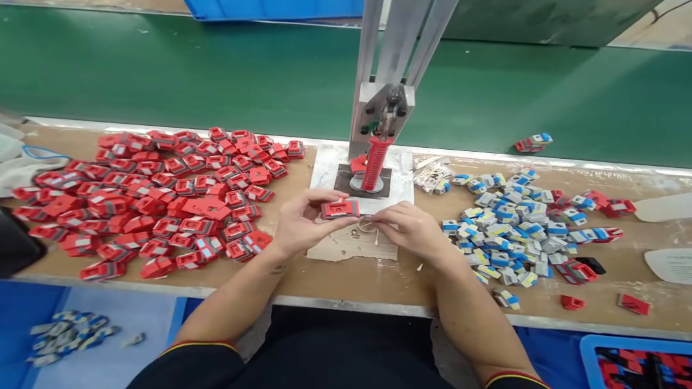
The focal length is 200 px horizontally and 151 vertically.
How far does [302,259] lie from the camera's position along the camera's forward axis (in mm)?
338

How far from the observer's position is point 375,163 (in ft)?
0.77

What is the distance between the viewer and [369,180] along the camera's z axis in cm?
25.1

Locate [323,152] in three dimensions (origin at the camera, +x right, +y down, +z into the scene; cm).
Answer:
(-4.7, -11.4, 42.8)

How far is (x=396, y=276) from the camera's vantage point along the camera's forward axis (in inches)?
13.22

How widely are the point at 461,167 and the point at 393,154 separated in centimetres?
15.1

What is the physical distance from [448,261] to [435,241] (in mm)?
41

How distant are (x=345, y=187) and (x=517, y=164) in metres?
0.39

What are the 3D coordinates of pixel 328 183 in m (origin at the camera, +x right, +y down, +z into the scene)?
(-0.035, -0.029, 0.397)

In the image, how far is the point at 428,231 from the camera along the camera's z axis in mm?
266

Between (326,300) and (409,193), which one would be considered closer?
(326,300)

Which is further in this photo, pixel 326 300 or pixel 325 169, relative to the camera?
pixel 325 169

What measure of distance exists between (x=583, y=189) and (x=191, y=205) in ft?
2.57

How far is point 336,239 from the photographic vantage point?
356 millimetres

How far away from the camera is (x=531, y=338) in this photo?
383 mm

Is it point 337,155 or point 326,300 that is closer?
point 326,300

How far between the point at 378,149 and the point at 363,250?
0.23 m

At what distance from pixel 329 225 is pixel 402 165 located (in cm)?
25.2

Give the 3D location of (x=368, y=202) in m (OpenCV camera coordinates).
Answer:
(0.042, 0.020, 0.382)

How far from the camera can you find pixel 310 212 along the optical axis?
0.29 metres

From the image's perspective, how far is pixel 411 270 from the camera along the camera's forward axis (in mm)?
342
